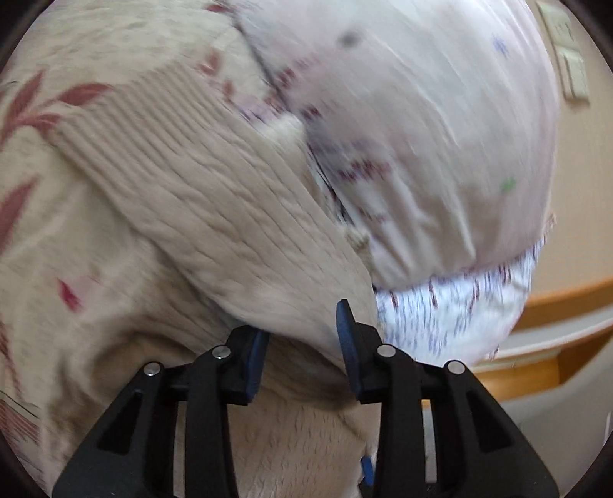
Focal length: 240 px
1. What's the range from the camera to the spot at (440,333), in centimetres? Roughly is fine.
about 35 cm
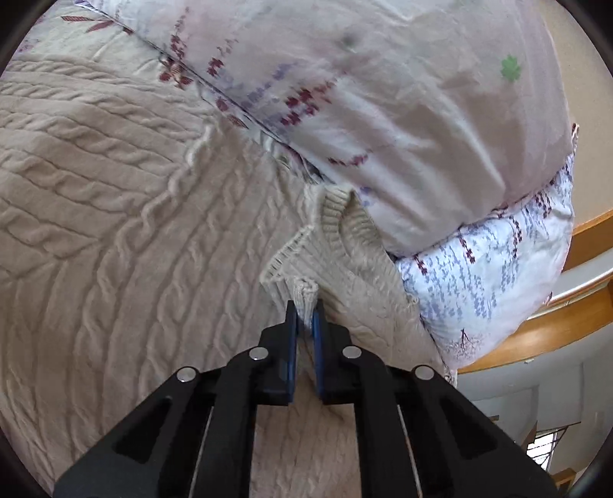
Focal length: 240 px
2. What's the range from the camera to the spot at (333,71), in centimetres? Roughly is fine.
about 10 cm
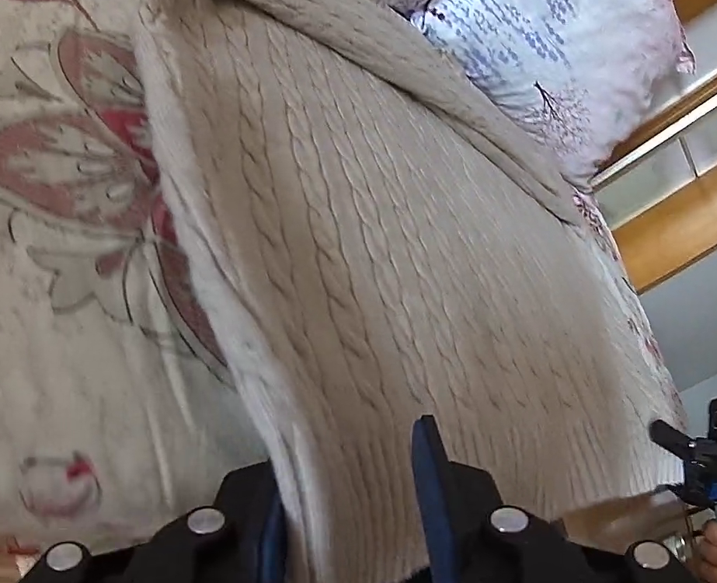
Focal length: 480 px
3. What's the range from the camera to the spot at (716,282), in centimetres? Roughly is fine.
about 185 cm
